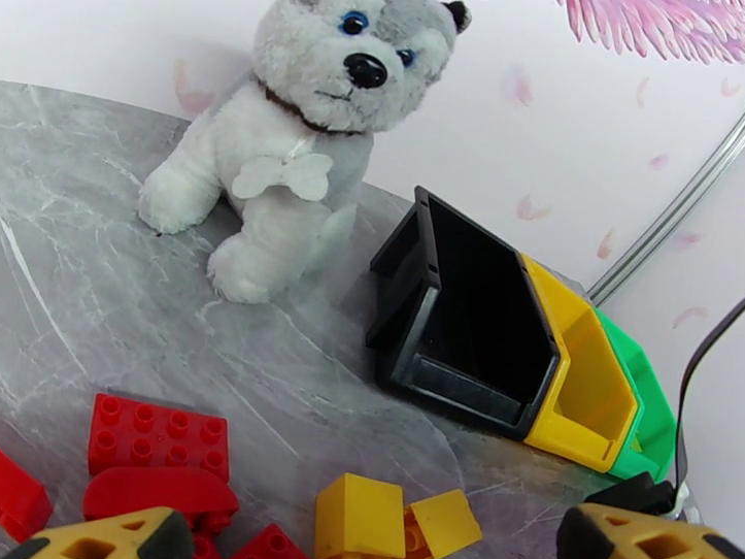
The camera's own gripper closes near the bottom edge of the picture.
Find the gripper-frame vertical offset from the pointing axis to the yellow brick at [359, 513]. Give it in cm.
Down 7.3 centimeters
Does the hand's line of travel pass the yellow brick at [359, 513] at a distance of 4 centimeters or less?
No
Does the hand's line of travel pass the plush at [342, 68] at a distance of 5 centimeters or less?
No
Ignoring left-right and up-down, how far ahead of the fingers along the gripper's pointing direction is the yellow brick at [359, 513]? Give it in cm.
6.2 centimeters
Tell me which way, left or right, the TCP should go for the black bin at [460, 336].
Right
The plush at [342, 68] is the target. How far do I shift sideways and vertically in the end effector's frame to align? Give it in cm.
Left 1.8 centimeters and up 10.9 centimeters
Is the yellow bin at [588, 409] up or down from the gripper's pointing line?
Down
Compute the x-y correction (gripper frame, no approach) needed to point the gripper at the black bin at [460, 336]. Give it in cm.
Right 7.3 centimeters and down 10.2 centimeters
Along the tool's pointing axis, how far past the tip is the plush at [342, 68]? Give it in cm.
15.0 centimeters
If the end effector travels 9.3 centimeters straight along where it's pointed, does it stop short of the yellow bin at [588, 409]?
Yes
